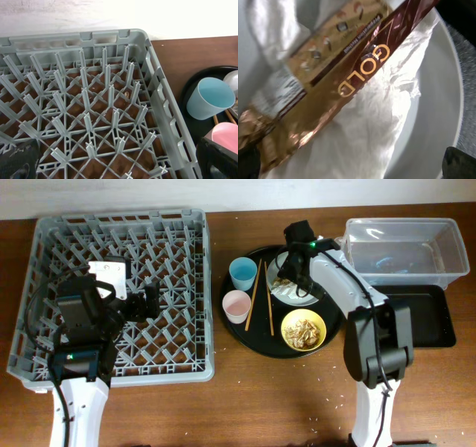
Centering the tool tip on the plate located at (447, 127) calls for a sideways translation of 6.4 cm to the right.
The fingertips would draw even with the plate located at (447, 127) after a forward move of 3.3 cm.
